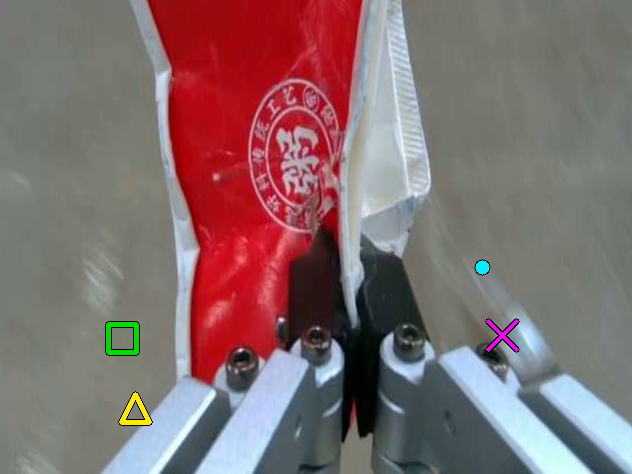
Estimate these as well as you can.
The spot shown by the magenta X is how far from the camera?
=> ~50.9 centimeters
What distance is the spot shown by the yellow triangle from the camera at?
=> ~46.5 centimeters
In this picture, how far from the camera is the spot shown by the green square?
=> ~50.6 centimeters
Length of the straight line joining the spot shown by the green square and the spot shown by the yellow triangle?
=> ~8.1 centimeters
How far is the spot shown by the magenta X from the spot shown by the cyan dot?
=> ~8.1 centimeters
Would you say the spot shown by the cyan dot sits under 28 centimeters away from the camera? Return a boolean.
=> false
